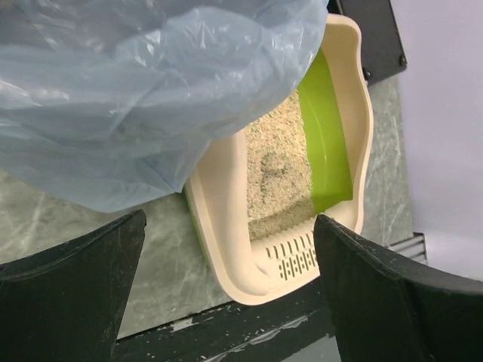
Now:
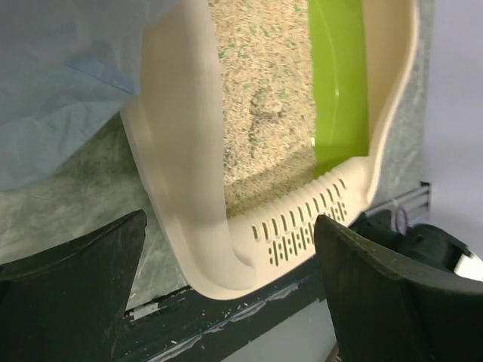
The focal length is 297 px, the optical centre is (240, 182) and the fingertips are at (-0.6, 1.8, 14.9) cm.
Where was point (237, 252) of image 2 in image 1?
[256, 263]
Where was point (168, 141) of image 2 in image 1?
[211, 183]
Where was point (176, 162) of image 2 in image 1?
[216, 195]
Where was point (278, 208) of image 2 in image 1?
[285, 236]
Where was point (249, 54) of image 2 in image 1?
[259, 130]
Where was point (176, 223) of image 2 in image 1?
[214, 241]
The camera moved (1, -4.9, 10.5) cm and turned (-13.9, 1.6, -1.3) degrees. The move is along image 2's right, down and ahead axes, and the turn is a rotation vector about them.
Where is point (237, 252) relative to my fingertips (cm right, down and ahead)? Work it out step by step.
Match in image 1: (256, 263)
Lens distortion: small
Corrected for the turn = (256, 263) rotated by (13.9, -1.6, 1.3) degrees = (246, 189)
Parallax in y = 189 - 252 = -63 px
Pixels from centre = 189 - 182 = 7 px
Depth = (focal length · move down - pixels from centre · move ahead) / parallax = (297 · (-4.9) - 7 · 10.5) / (-63) = (-1455.3 - 73.5) / (-63) = -1528.8 / (-63) = 24.3 cm
Right of the camera = (x - centre x) · depth / focal length = (237 - 240) · 24.3 / 297 = -0.2 cm
Down from the camera = (y - centre y) · depth / focal length = (252 - 182) · 24.3 / 297 = 5.7 cm
From the fingertips = (right, down, depth) - fingertips = (-0.2, 5.7, 24.3) - (-0.6, 1.8, 14.9) = (0.4, 3.9, 9.4) cm
Between the fingers? no
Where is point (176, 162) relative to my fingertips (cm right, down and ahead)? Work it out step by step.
Match in image 1: (216, 195)
Lens distortion: small
Corrected for the turn = (216, 195) rotated by (13.9, -1.6, 1.3) degrees = (208, 121)
Parallax in y = 121 - 162 = -41 px
Pixels from centre = 121 - 182 = -61 px
Depth = (focal length · move down - pixels from centre · move ahead) / parallax = (297 · (-4.9) - (-61) · 10.5) / (-41) = (-1455.3 - (-640.5)) / (-41) = -814.8 / (-41) = 19.9 cm
Right of the camera = (x - centre x) · depth / focal length = (176 - 240) · 19.9 / 297 = -4.3 cm
Down from the camera = (y - centre y) · depth / focal length = (162 - 182) · 19.9 / 297 = -1.3 cm
From the fingertips = (right, down, depth) - fingertips = (-4.3, -1.3, 19.9) - (-0.6, 1.8, 14.9) = (-3.7, -3.1, 5.0) cm
Between the fingers? no
